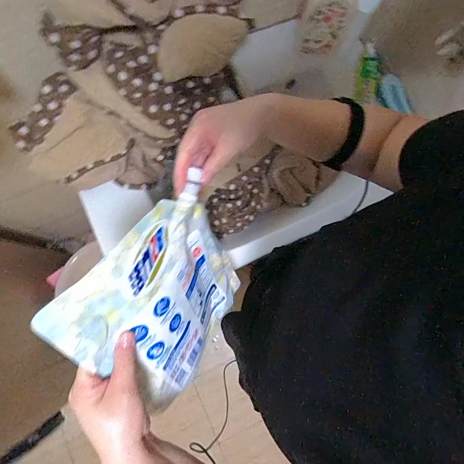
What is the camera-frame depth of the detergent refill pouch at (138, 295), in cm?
38.2
